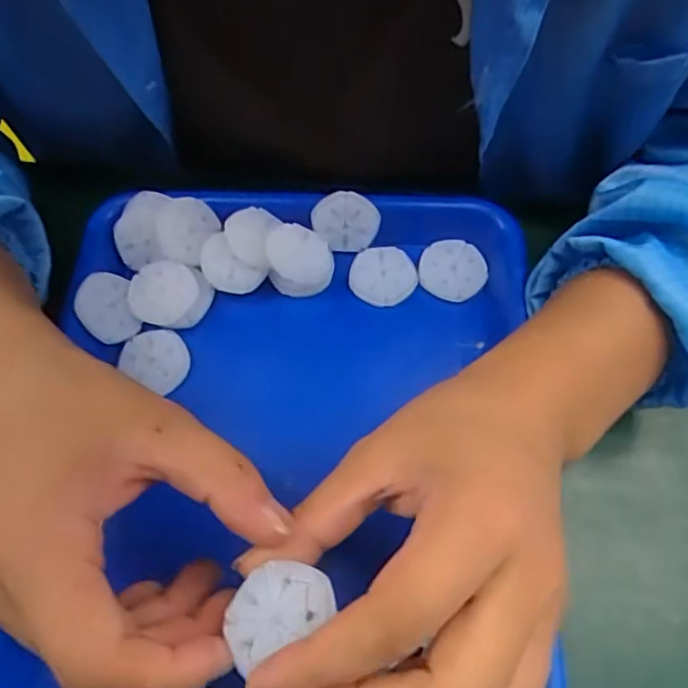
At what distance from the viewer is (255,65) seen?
1.042 feet

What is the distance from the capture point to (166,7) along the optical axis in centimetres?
28.8

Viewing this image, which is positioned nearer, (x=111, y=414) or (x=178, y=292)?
(x=111, y=414)

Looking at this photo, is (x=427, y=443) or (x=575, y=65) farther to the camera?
(x=575, y=65)

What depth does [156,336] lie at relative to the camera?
35.2 centimetres

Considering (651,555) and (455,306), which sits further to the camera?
(455,306)

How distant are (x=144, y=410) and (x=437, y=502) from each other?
0.359ft

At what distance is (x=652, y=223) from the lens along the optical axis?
28.1cm

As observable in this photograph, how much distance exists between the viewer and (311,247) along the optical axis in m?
0.356

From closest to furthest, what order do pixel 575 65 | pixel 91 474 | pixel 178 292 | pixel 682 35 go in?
pixel 91 474 < pixel 682 35 < pixel 575 65 < pixel 178 292

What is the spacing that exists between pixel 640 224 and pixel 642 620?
0.604 feet

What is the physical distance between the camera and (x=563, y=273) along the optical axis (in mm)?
315

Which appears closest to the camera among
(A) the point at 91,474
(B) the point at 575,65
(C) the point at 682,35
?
(A) the point at 91,474

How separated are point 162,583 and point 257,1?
0.849 ft

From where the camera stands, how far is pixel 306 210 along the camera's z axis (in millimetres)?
361

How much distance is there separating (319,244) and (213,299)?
6.9cm

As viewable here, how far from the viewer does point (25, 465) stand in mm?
208

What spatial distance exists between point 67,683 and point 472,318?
25.8cm

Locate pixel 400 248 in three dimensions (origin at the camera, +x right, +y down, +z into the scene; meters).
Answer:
(0.033, -0.055, 0.369)

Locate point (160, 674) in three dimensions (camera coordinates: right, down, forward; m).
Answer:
(-0.055, 0.100, 0.191)

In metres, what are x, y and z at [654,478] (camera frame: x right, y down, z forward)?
(0.159, 0.069, 0.325)

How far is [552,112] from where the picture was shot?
30.7 centimetres

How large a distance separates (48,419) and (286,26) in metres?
0.207
